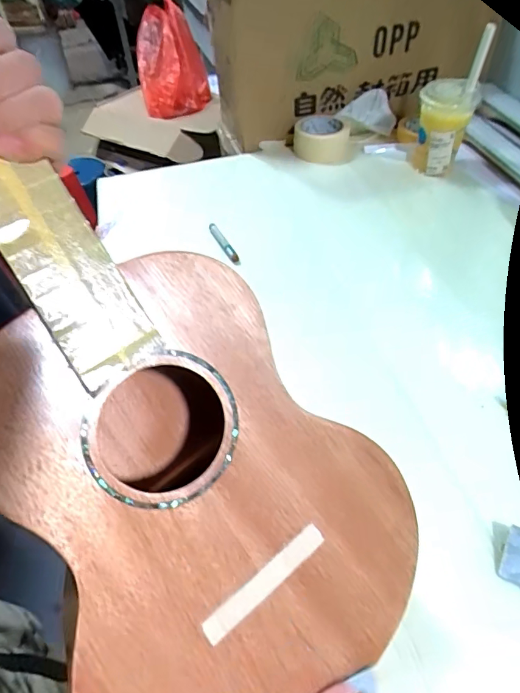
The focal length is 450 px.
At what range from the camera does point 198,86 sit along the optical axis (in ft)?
3.86

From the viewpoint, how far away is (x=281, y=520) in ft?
0.89

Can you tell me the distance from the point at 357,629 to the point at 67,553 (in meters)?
0.19

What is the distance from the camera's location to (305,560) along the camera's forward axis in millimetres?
279

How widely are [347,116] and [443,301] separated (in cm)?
38.7

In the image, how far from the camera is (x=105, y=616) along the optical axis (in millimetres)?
229

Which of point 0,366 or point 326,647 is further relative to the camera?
point 326,647

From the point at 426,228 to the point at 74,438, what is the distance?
632mm

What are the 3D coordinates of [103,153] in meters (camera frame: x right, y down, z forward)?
(-0.423, -0.522, 1.223)

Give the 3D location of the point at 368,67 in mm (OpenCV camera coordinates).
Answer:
(192, -492, 801)

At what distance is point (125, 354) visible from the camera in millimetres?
236

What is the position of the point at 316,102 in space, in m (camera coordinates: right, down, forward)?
(0.103, -0.442, 0.822)

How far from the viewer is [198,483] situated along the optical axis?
0.25 meters

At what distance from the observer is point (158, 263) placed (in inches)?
9.73

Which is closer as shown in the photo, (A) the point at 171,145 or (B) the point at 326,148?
(B) the point at 326,148

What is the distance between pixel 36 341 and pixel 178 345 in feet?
0.23

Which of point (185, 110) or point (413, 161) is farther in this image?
point (185, 110)

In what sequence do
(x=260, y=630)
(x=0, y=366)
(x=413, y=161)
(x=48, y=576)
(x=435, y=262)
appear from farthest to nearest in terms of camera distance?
(x=48, y=576), (x=413, y=161), (x=435, y=262), (x=260, y=630), (x=0, y=366)

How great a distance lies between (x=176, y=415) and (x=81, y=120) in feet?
3.79

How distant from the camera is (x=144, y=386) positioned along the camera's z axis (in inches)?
12.17

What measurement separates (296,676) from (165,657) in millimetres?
85

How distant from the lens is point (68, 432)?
22.7cm

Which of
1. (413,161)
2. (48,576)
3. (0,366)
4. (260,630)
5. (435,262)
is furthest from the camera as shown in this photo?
(48,576)
